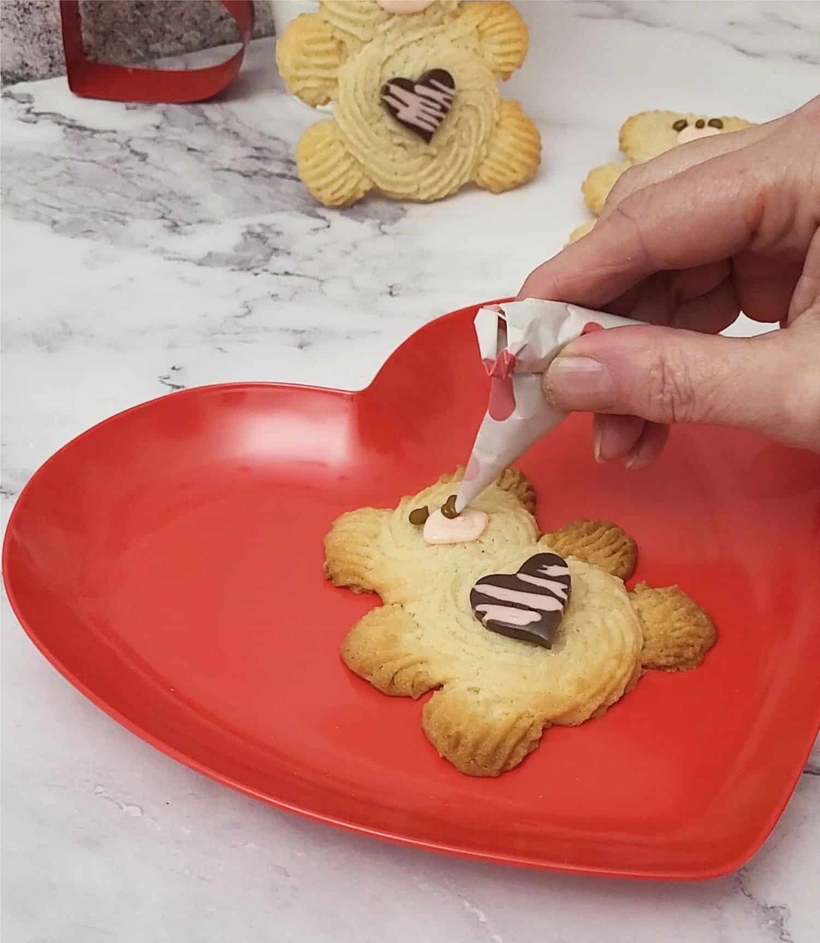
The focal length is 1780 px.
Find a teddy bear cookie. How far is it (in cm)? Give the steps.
Position in the image: (503, 617)
Opposite edges: (325, 574), (698, 662)
Size in the image = √((698 − 325)² + (662 − 574)²) = 383 px
Real size ≈ 10.0 cm
Depth = focal length × real size / size in the image = 1780 × 10.0 / 383 = 46.5 cm
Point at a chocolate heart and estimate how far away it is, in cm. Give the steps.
Position in the image: (525, 599)
Opposite edges: (476, 618), (571, 581)
Size in the image = √((571 − 476)² + (618 − 581)²) = 102 px
Real size ≈ 2.6 cm
Depth = focal length × real size / size in the image = 1780 × 2.6 / 102 = 45.4 cm
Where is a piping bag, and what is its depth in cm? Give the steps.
Position in the image: (521, 379)
Opposite edges: (459, 511), (553, 302)
Size in the image = √((553 − 459)² + (511 − 302)²) = 229 px
Real size ≈ 5.9 cm
Depth = focal length × real size / size in the image = 1780 × 5.9 / 229 = 45.9 cm
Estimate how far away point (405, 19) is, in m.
0.622
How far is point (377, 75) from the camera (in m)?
0.626
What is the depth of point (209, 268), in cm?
63.2
